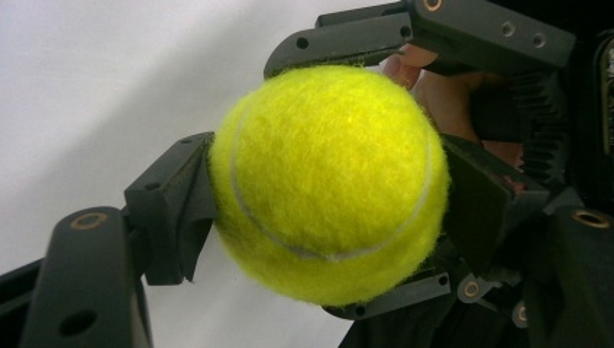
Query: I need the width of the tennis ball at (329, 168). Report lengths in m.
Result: 0.062
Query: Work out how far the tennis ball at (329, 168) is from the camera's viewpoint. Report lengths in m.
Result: 0.070
